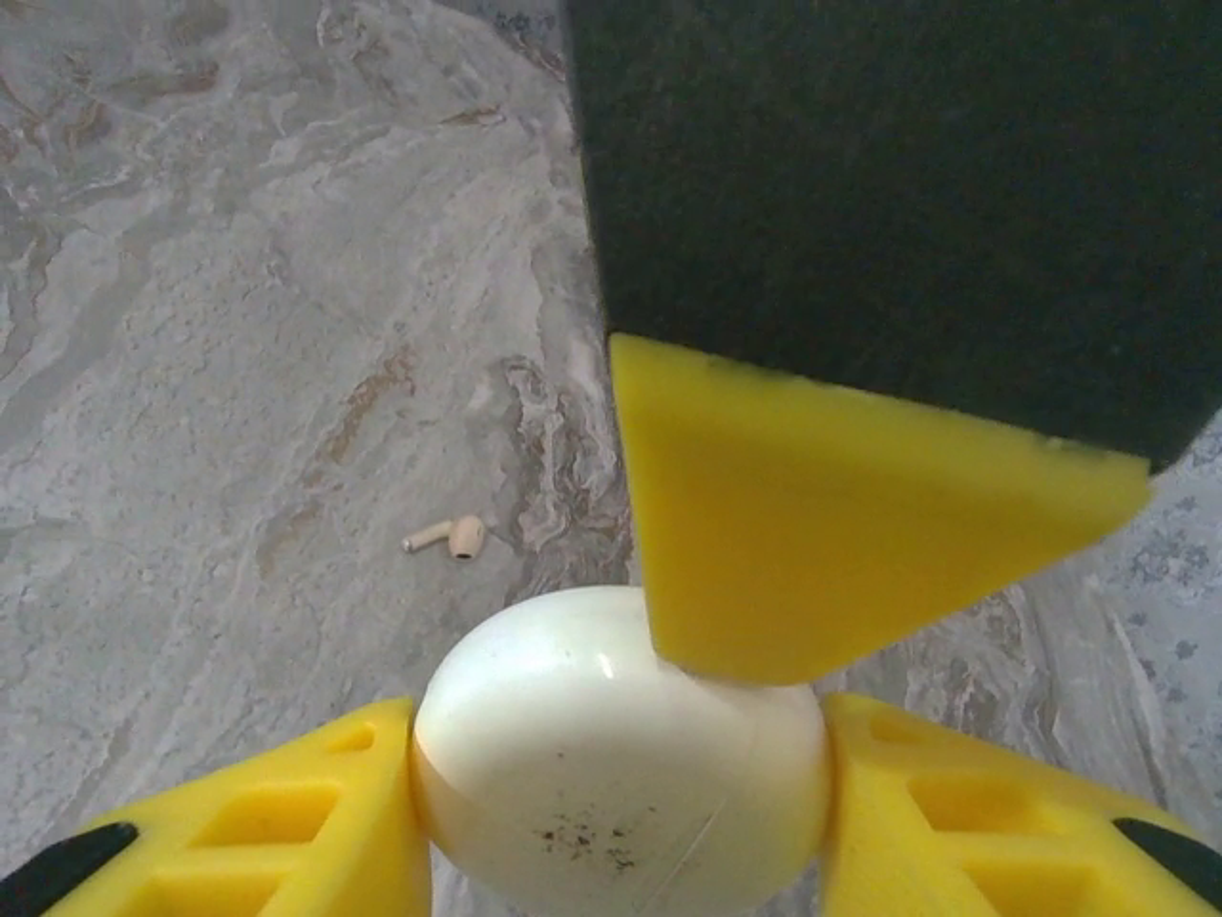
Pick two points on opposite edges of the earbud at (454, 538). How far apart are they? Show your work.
Real size ≈ 3.1 cm
Edges: (403, 538), (484, 538)
Size in pixels = 484 − 403 = 81 px
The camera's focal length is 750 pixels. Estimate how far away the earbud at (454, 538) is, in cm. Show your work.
Distance = focal length × real size ÷ size in pixels = 750 × 3.1 ÷ 81 = 28.7 cm
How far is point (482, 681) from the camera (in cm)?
7.7
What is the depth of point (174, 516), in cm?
25.7
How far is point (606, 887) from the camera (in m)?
0.080
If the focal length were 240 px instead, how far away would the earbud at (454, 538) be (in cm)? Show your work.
Distance = focal length × real size ÷ size in pixels = 240 × 3.1 ÷ 81 = 9.2 cm
